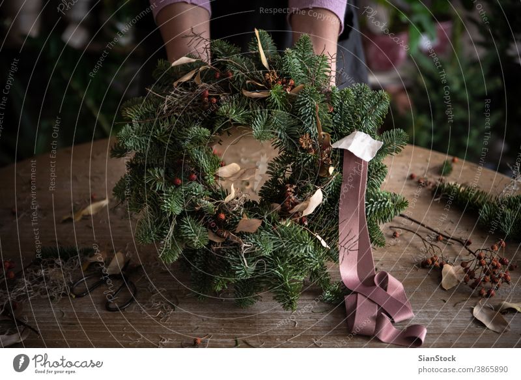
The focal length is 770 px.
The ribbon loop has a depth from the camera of 98 centimeters.
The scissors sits 101 centimeters from the camera.
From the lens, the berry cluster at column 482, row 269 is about 102 centimeters away.
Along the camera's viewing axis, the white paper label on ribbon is 93 centimeters out.
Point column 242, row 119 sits 91 centimeters from the camera.
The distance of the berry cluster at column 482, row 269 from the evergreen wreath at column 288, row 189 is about 29 centimeters.
